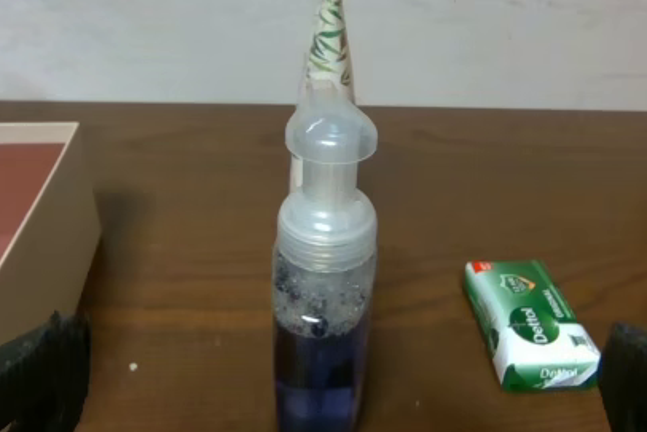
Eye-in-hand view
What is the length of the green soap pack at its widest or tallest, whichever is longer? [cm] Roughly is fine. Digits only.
8
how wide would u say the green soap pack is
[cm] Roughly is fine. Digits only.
5
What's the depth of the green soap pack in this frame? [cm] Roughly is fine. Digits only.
28
